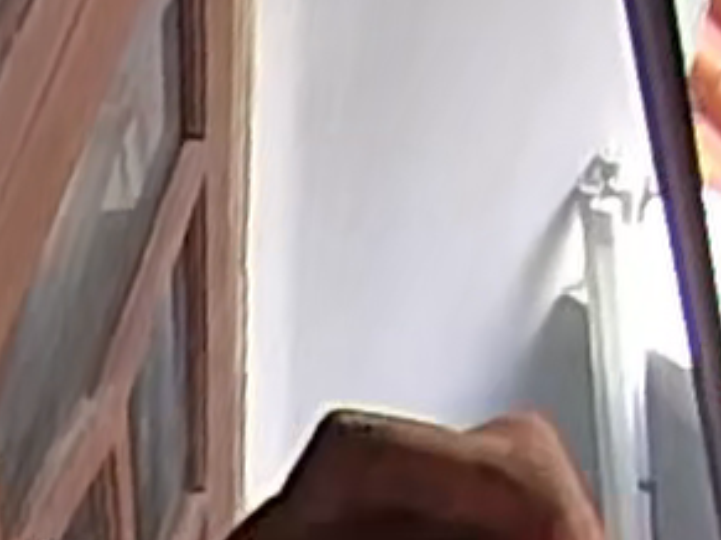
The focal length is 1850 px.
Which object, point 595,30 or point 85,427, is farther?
point 595,30

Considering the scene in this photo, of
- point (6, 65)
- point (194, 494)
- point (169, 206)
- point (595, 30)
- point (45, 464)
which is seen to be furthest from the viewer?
point (595, 30)

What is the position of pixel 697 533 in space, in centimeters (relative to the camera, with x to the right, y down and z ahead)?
(34.8, 27.3, 199.8)

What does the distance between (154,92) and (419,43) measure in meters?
0.737

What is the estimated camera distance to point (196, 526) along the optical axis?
1.156m

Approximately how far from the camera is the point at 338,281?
1.719 metres

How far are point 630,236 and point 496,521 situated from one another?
4.688 ft

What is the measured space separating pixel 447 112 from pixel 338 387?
0.331 meters

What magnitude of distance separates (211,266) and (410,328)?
29.83 inches

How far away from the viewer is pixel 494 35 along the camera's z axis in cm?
157.5

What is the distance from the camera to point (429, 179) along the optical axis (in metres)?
1.678

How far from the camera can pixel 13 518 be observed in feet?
2.374

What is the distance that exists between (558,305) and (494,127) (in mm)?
283

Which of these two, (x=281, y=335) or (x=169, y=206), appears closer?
(x=169, y=206)

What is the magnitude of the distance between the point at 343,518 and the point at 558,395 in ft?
4.981

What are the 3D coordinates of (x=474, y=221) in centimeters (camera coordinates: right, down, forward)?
(10.6, -4.6, 174.6)

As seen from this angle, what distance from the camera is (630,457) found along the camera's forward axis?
1973mm

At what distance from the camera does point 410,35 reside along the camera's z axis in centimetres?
152.6

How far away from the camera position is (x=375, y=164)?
163.0 cm

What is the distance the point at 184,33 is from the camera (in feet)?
2.702

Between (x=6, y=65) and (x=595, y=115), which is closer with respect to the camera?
(x=6, y=65)

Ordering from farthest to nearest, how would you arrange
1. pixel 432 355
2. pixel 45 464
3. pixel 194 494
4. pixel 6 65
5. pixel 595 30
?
pixel 432 355 → pixel 595 30 → pixel 194 494 → pixel 45 464 → pixel 6 65

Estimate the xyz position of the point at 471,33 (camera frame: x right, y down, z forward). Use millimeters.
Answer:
(93, -198, 1558)
